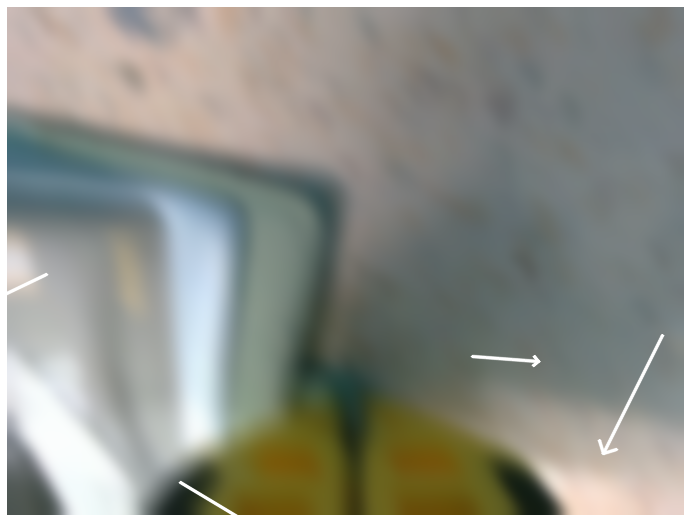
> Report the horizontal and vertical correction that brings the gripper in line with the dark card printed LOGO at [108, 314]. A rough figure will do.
2 inches to the left; 1 inch up
